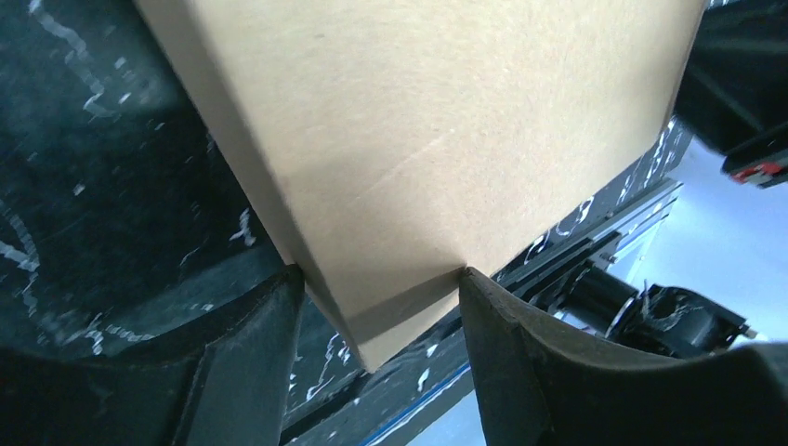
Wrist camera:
Operator: How far into the scene is the cardboard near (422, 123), counting from the camera?
Robot: 10.5 cm
Operator: How far left or right should I steer the arm to line up with the cardboard?
Robot: Right: 1.2 cm
